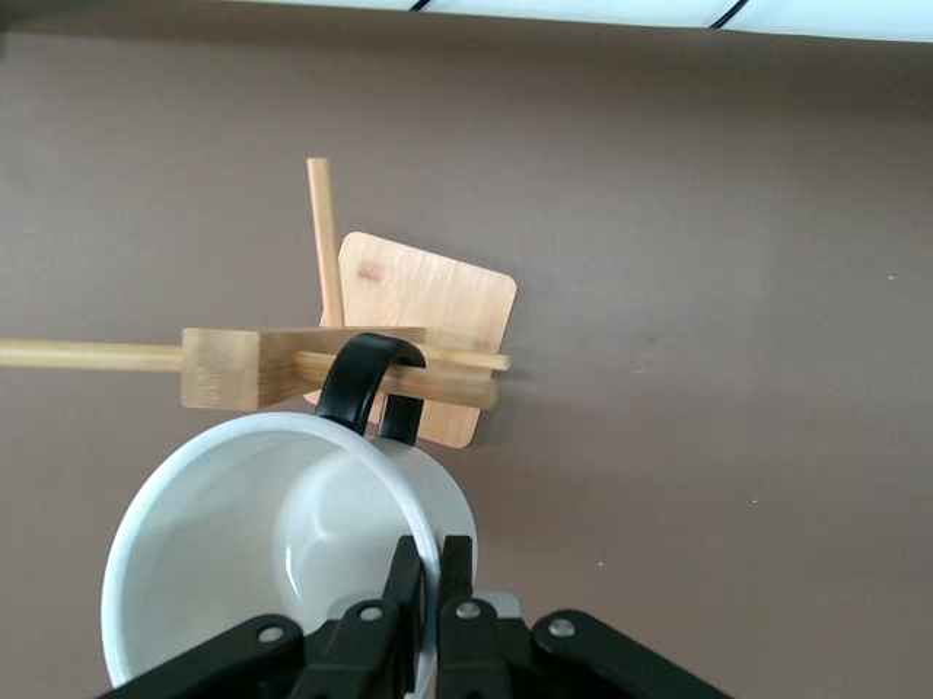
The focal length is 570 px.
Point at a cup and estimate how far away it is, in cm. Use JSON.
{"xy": [280, 513], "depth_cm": 20.5}
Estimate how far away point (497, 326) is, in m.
0.488
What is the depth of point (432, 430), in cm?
49.6
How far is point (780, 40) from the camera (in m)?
0.471
